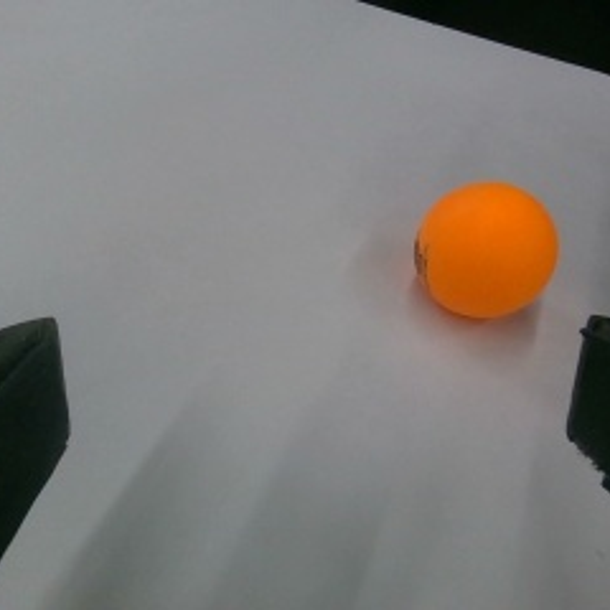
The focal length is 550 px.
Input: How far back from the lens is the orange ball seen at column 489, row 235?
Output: 14.9 cm
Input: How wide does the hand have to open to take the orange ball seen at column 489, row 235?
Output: 3.9 cm
